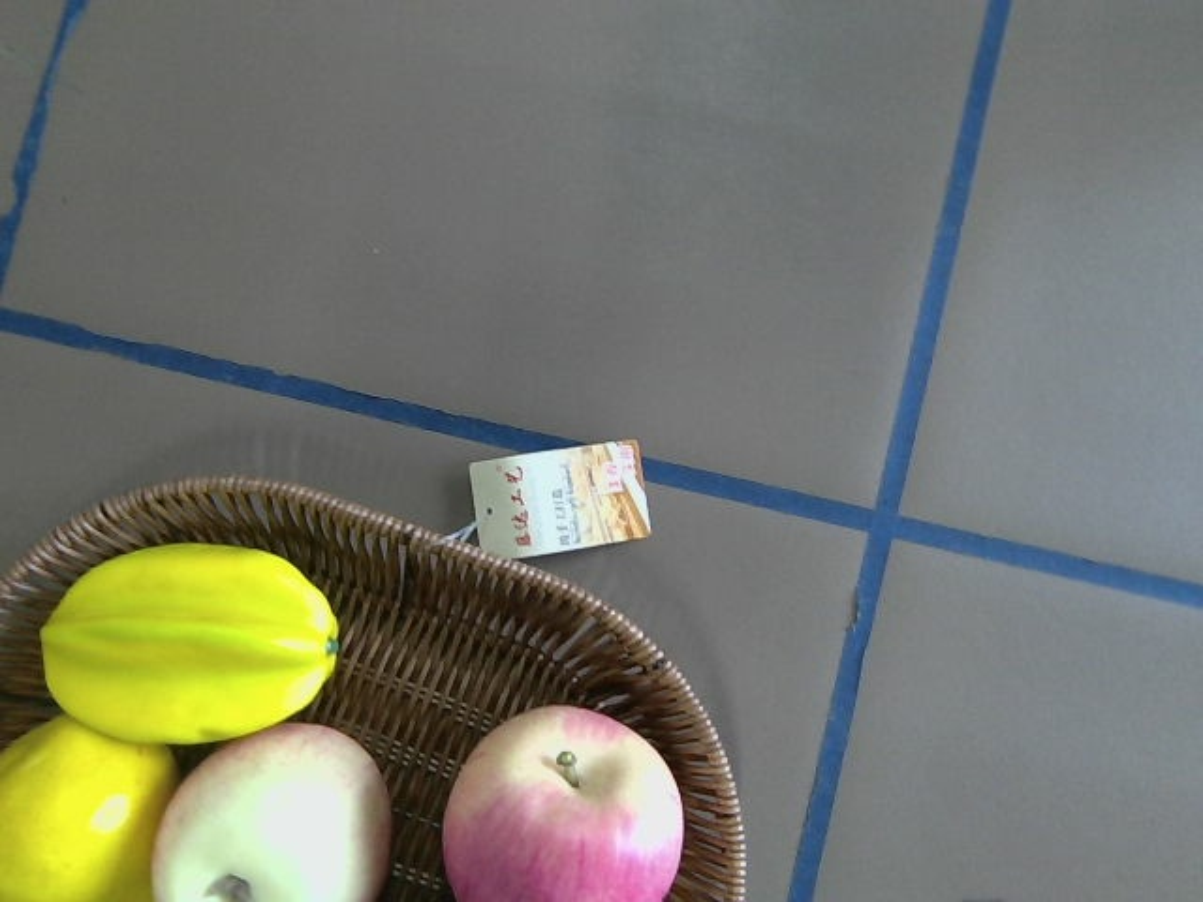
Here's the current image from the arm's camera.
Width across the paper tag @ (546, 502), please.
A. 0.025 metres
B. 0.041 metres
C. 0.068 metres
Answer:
B
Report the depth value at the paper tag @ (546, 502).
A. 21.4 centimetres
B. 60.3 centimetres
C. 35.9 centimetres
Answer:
C
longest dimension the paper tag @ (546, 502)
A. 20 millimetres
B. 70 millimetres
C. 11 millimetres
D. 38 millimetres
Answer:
B
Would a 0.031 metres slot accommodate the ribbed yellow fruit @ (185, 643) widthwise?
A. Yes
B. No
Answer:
B
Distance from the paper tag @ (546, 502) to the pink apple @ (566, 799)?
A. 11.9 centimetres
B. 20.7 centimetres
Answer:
A
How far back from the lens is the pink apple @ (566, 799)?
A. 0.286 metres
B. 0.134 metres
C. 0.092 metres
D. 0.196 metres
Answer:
A
